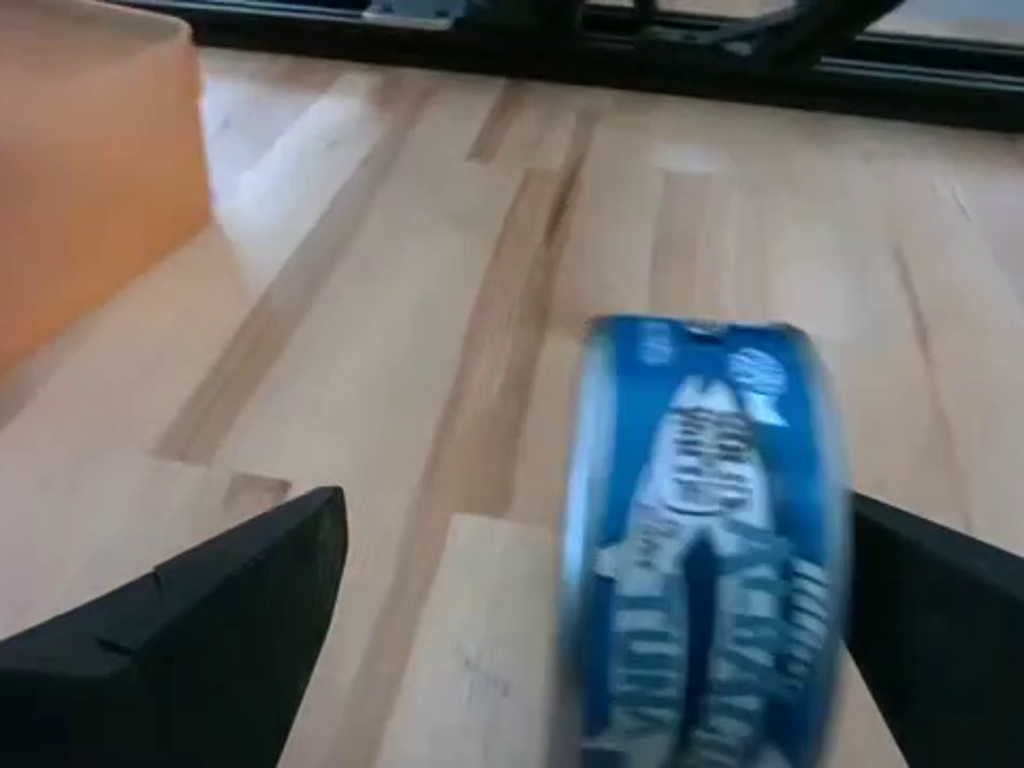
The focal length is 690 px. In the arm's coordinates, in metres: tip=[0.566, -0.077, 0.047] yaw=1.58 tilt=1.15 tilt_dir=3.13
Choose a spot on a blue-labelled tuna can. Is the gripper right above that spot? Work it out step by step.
Blue-labelled tuna can: at (707, 532)
Where the gripper would land: (584, 510)
Gap right in the image ≈ 0.012 m
Gap up in the image ≈ -0.018 m
Image right, in the arm's axes = (cos(yaw), sin(yaw)) = (cos(1.58), sin(1.58)) = (-0.009, 1.000)
Image up, in the arm's axes = (-sin(yaw), cos(yaw)) = (-1.000, -0.009)
Move = gap right · image right + gap up · image up = 0.012 · (-0.009, 1.000) + (-0.018) · (-1.000, -0.009) = (0.018, 0.012) m
New position = tip + move = (0.566, -0.077) + (0.018, 0.012) = (0.584, -0.065) m
Distance to move = √(0.018² + 0.012²) = 0.022 m
Lined up (within 0.02 m)? 0.022 ≥ 0.02, so no
